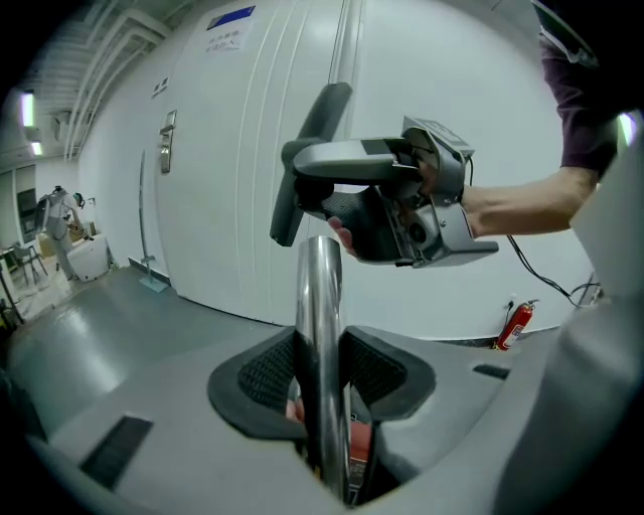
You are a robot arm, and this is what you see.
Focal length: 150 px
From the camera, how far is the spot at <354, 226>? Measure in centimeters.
16.1
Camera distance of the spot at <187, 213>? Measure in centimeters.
58.9
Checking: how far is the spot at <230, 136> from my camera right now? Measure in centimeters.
46.1
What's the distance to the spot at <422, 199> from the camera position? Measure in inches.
4.5
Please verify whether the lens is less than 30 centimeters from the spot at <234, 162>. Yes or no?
No.
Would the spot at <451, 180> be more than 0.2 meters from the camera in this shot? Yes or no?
No.
